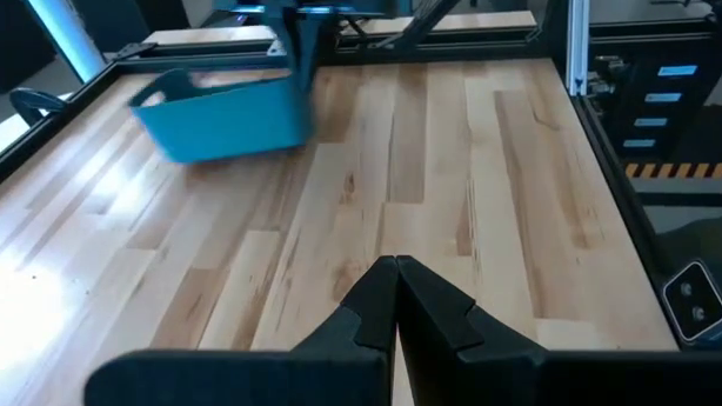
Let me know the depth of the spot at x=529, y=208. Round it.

I'd say 37 centimetres.

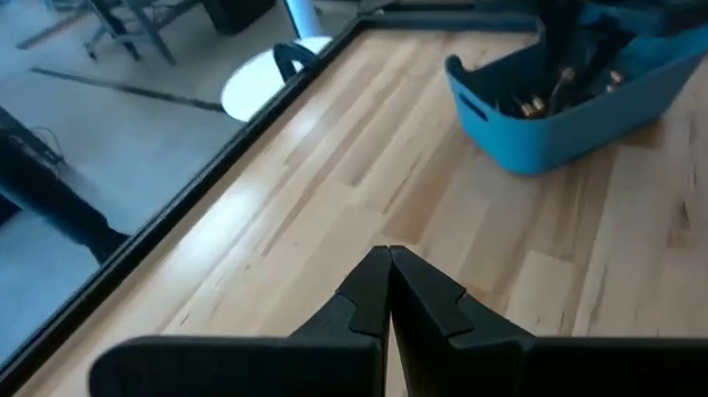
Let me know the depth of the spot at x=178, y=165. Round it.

I'd say 211 centimetres.

